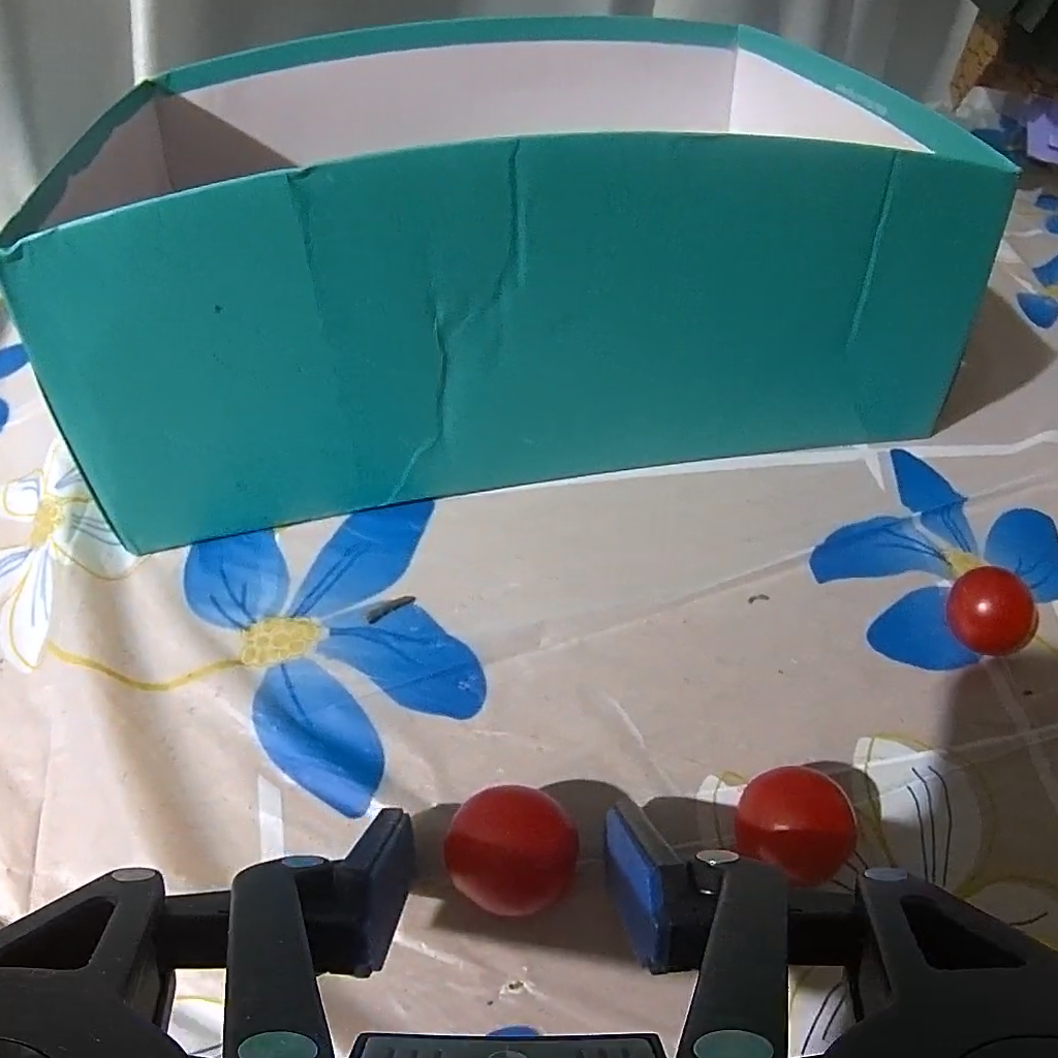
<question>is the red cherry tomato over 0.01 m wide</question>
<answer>Yes.</answer>
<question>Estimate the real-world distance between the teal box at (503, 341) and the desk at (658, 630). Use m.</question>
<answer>They're about 0.085 m apart.</answer>
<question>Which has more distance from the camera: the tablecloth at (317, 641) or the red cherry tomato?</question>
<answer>I think the tablecloth.</answer>
